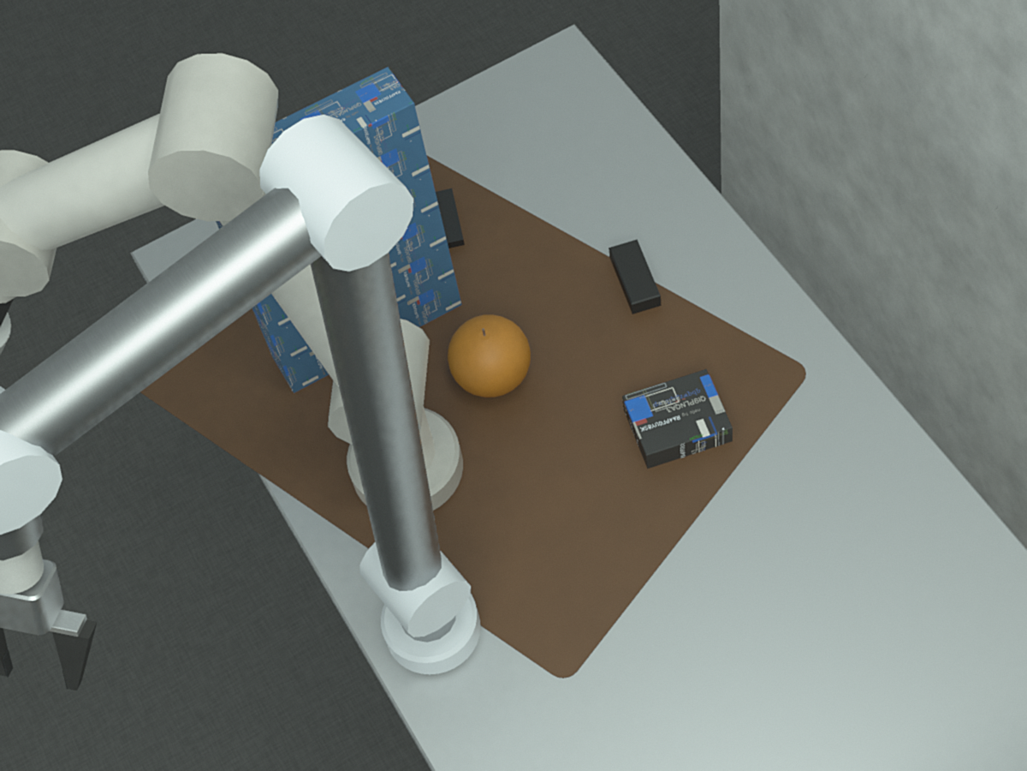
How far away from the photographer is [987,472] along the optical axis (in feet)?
6.956

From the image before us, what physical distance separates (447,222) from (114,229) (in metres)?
1.370

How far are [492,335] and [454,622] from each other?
0.952 ft

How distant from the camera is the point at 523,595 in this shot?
1632 millimetres

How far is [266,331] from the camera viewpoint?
5.579 feet

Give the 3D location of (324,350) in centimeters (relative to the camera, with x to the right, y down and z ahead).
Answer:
(-16.1, -3.0, 147.8)

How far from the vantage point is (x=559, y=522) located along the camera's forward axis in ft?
5.476

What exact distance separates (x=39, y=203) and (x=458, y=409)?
516mm

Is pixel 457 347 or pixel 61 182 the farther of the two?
pixel 457 347

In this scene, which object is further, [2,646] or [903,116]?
[903,116]

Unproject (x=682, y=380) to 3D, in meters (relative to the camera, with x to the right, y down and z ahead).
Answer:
(0.166, -0.005, 1.704)

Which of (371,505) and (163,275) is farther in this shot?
(371,505)

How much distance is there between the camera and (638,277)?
1.784 m

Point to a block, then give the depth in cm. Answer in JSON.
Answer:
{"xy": [634, 277], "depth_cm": 178.5}

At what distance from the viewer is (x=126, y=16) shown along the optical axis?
3.345 meters

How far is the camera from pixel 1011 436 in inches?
79.14

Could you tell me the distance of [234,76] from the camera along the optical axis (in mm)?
1273

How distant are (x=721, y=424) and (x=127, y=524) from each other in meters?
1.361
